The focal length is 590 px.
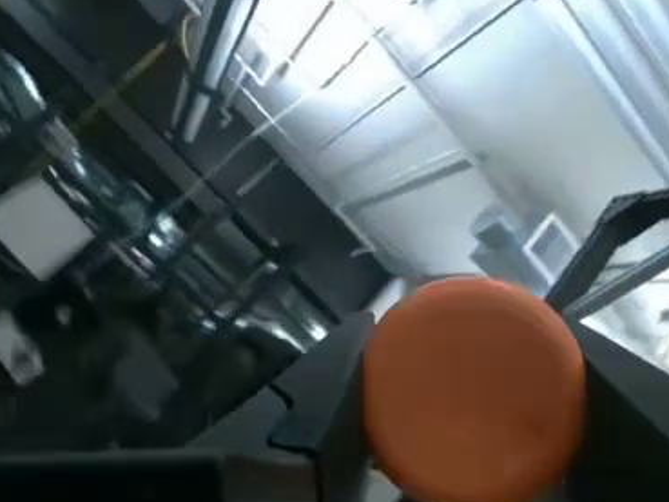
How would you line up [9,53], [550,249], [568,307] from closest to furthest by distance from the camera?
[568,307] < [550,249] < [9,53]

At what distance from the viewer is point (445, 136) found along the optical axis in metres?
3.197

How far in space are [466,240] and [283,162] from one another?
193.2 centimetres

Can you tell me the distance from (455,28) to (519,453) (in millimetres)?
2732

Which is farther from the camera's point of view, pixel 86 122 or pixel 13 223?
pixel 86 122

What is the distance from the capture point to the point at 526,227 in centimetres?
292.0

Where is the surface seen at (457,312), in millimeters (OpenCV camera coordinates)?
(18, 9, 82)

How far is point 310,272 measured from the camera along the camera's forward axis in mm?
5119

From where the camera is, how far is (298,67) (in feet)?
12.985

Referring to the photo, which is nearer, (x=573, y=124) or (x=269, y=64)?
(x=573, y=124)

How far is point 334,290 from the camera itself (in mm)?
5164

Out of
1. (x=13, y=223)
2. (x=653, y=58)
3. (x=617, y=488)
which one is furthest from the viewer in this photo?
(x=13, y=223)

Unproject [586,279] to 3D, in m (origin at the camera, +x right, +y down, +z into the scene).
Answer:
(0.344, 0.040, 0.762)

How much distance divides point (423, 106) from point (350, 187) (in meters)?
1.635

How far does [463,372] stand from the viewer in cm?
7.9

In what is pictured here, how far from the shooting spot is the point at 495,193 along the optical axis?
3138mm

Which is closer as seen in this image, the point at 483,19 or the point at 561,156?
the point at 483,19

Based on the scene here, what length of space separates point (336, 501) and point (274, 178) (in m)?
5.098

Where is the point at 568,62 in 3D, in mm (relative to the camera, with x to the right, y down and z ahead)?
(912, -737, 2163)

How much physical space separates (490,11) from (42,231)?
182.1 cm

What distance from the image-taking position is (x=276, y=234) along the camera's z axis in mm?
5070

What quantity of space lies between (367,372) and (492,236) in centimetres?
306.5

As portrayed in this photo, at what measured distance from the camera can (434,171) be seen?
3.521m
